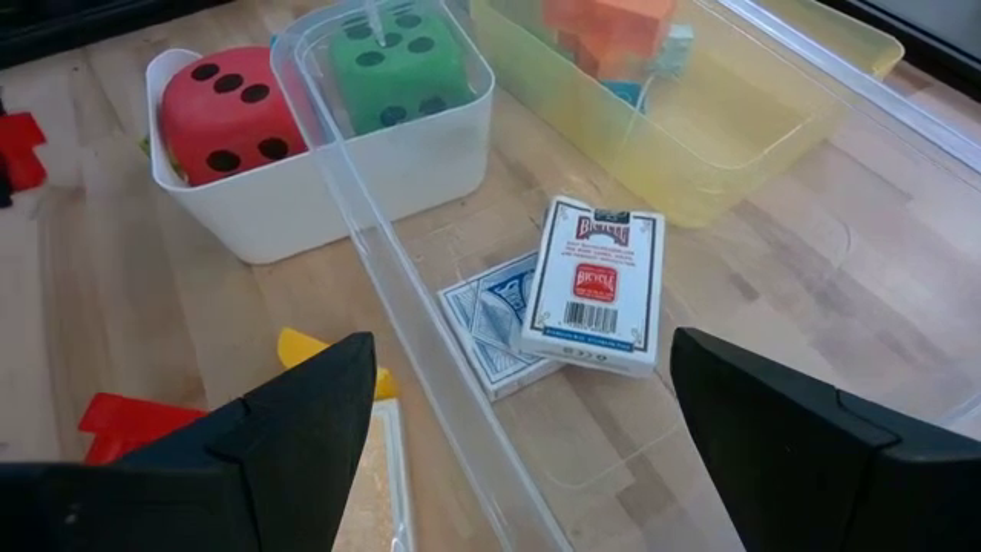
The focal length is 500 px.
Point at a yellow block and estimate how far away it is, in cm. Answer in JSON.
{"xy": [298, 347], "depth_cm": 25.6}
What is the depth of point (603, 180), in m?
0.354
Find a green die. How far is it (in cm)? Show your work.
Location: (403, 83)
Edge pixels: (337, 81), (458, 47)
Span in the image = √((458 - 337)² + (81 - 47)²) = 126 px
Real span ≈ 7.7 cm
Depth = focal length × real span / span in the image = 500 × 7.7 / 126 = 30.6 cm
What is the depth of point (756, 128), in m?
0.376
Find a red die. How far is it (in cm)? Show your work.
Location: (230, 131)
Edge pixels: (164, 136), (283, 93)
Span in the image = √((283 - 164)² + (136 - 93)²) = 127 px
Real span ≈ 7.1 cm
Depth = focal length × real span / span in the image = 500 × 7.1 / 127 = 28.0 cm
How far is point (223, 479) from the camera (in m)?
0.055
